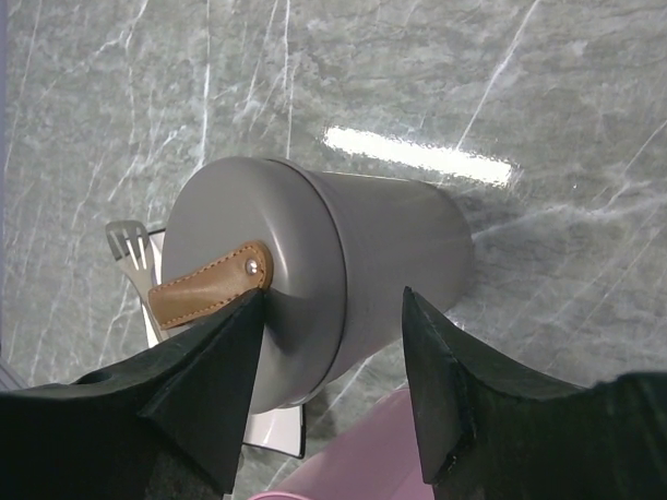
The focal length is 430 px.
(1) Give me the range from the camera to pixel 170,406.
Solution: Somewhere near 7.4 cm.
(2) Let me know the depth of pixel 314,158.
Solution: The camera is 35.0 cm from pixel 314,158.
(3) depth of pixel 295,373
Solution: About 15.7 cm from the camera.
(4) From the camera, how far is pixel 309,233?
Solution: 15.2 cm.
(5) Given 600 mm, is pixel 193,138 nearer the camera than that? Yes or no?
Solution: Yes
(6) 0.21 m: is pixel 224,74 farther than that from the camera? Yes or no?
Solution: Yes
